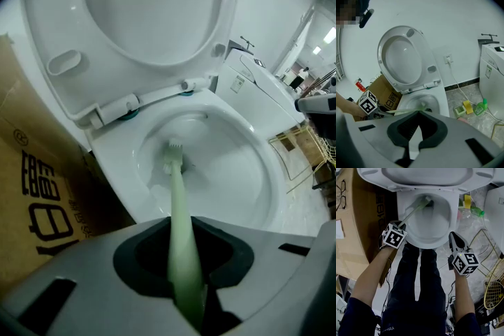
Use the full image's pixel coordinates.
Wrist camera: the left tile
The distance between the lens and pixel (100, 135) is 17.6 centimetres.
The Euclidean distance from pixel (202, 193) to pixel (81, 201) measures 32.9 centimetres.
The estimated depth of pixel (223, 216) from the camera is 24.7 centimetres.
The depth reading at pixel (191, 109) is 25.0 centimetres.
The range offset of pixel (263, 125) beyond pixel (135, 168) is 33.0 centimetres.
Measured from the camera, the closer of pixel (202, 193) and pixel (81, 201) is pixel (81, 201).
